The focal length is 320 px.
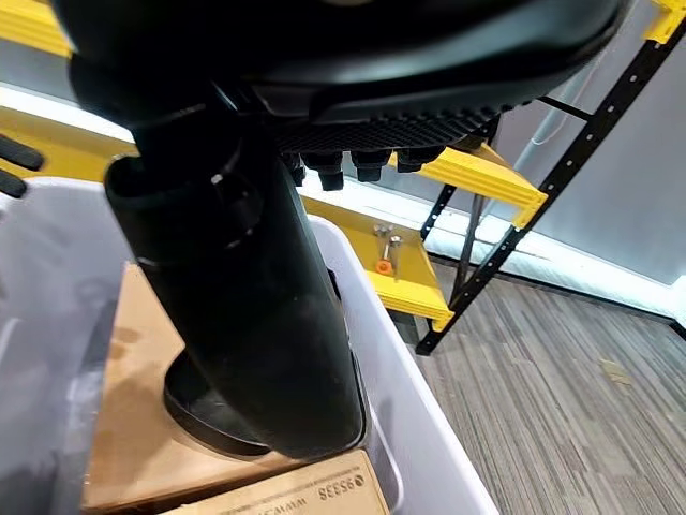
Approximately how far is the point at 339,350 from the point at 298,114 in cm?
5.2

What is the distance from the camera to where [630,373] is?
119.7cm

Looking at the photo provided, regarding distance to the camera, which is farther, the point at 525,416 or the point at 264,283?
the point at 525,416

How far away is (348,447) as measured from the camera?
0.094 meters

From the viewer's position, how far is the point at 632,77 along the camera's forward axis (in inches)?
24.65

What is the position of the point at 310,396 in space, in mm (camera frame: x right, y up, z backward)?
(-8, -31, -78)

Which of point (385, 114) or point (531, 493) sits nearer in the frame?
point (385, 114)

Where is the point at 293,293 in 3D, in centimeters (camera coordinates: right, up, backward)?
(-1.0, -0.5, -6.6)

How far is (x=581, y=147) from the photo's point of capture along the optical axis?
2.282ft

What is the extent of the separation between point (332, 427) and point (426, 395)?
8.63 inches

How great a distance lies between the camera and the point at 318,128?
6.3 cm

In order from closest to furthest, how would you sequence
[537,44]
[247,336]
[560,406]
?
1. [537,44]
2. [247,336]
3. [560,406]

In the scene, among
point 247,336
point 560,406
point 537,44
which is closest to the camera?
point 537,44

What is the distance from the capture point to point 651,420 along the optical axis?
1.031 m

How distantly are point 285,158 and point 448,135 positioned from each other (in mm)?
38

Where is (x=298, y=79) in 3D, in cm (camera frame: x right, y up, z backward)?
(-0.7, 2.8, -4.9)

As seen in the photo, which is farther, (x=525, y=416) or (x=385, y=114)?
(x=525, y=416)

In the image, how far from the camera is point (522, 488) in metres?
0.767

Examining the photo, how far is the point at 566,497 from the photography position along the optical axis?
0.773 metres

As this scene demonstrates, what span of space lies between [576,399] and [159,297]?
131.8 cm

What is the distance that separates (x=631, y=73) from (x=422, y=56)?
877mm

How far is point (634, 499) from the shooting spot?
31.51 inches

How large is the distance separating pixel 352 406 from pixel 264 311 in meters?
0.040
